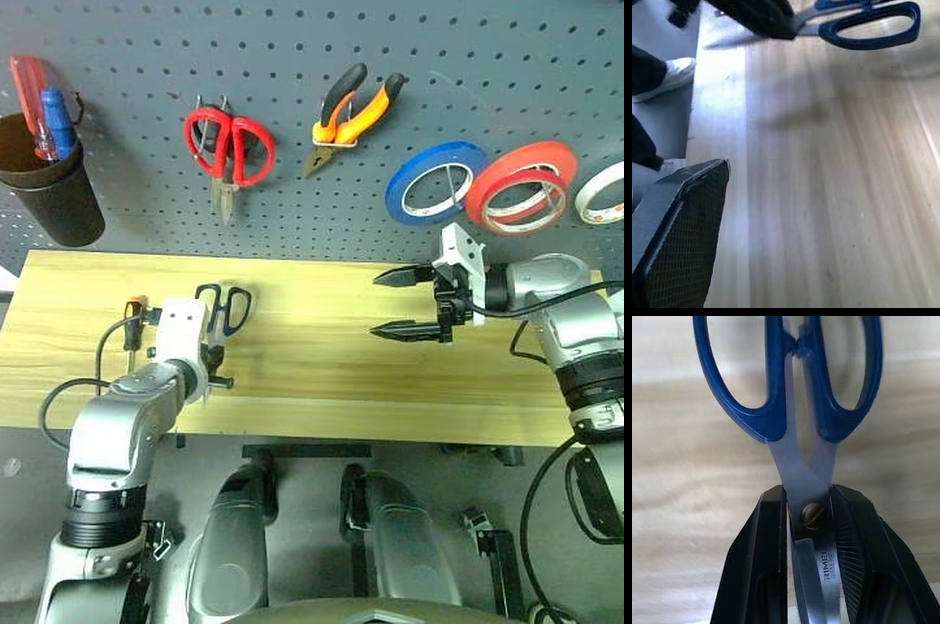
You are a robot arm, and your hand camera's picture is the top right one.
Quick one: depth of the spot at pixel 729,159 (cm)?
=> 30.5 cm.
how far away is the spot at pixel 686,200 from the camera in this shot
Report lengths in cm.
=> 7.8 cm.
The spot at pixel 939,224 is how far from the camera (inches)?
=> 8.7 in.
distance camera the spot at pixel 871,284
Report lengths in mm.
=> 217 mm.
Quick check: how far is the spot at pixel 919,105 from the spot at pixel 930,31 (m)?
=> 0.084 m.
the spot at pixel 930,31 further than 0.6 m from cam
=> No.
